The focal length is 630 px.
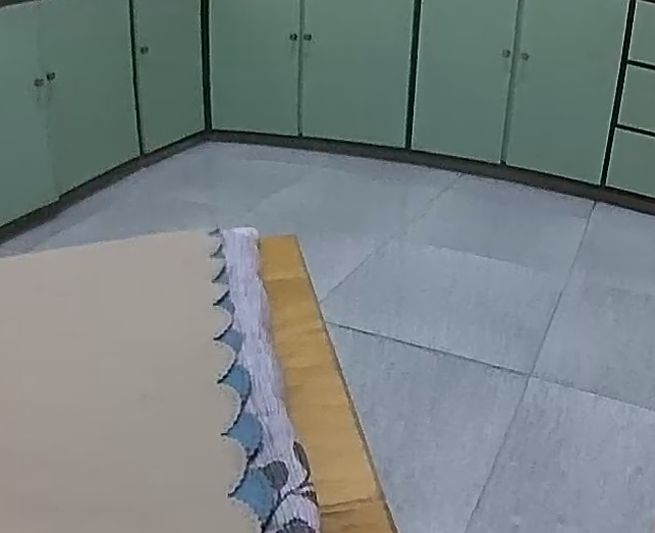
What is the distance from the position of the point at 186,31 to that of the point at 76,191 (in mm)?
793

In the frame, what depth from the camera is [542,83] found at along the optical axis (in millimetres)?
1935

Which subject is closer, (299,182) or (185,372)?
(185,372)

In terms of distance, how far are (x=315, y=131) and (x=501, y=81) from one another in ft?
2.480

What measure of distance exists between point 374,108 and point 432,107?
225 millimetres

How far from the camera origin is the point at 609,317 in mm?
1310

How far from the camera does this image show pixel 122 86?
84.04 inches

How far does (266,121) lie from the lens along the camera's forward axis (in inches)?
98.54

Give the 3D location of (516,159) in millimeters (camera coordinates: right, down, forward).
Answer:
(641, -388, 2083)

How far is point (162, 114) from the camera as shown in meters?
2.369

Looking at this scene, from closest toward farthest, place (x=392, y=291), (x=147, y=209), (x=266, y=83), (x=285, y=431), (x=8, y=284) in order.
1. (x=285, y=431)
2. (x=8, y=284)
3. (x=392, y=291)
4. (x=147, y=209)
5. (x=266, y=83)

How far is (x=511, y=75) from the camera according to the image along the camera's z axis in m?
1.974

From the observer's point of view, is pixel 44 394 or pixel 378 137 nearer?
pixel 44 394

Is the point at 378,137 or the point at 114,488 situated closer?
the point at 114,488

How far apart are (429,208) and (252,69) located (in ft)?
3.412

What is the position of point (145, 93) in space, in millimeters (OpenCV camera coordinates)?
(-698, -678, 2257)

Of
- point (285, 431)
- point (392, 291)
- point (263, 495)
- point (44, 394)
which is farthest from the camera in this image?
point (392, 291)

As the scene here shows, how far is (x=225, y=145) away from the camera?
258.9 cm

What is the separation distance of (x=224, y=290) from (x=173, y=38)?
7.280ft

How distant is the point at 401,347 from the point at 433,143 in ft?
3.919

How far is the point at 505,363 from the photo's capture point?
1155mm

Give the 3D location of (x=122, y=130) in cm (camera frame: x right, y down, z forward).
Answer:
(-75.5, -52.0, 218.9)

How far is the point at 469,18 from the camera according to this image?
6.453 ft
